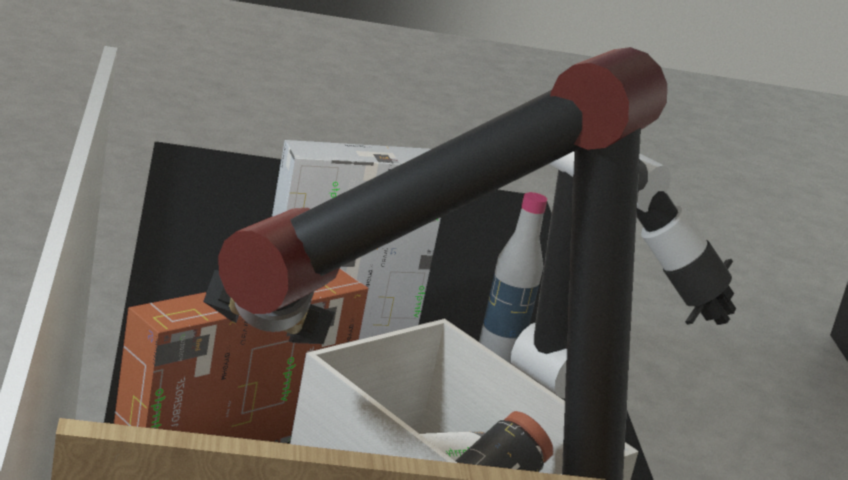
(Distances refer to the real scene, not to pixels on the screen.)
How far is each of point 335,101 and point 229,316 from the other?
3949mm

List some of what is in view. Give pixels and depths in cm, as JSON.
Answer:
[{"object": "jar", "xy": [511, 445], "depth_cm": 161.5}]

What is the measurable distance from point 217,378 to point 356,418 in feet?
0.580

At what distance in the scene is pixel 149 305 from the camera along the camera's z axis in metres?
1.695

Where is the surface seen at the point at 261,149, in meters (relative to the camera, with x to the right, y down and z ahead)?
(-0.495, -0.276, 4.894)

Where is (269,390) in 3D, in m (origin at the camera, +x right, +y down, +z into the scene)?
(-0.173, 0.168, 1.795)

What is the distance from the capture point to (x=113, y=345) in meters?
3.655

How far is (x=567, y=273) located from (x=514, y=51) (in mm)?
4591

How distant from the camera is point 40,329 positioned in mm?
1709

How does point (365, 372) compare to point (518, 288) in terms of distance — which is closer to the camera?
point (365, 372)

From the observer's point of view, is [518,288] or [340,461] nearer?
[340,461]

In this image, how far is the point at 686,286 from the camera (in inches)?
82.46

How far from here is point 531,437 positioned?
162.6 cm

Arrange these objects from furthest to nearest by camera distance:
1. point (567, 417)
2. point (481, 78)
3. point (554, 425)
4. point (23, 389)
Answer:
point (481, 78) → point (554, 425) → point (23, 389) → point (567, 417)

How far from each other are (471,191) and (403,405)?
2.017 ft

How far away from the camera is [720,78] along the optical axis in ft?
21.340

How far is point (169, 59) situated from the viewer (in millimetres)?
5478

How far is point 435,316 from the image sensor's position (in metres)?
2.217
